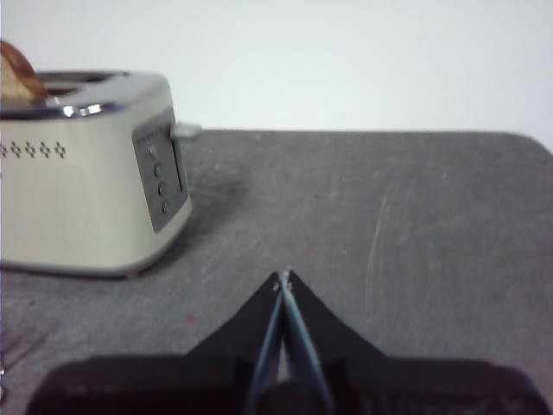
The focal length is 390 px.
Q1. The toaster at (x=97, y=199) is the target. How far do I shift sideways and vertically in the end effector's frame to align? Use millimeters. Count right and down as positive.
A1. [-163, 46]

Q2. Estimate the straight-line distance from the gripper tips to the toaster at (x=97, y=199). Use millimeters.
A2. 276

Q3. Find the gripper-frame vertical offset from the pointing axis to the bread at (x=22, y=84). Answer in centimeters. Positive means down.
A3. -4.9

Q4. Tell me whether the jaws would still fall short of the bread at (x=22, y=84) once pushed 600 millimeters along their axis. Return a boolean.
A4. False

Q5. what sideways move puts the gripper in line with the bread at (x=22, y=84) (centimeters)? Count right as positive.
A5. -22.5

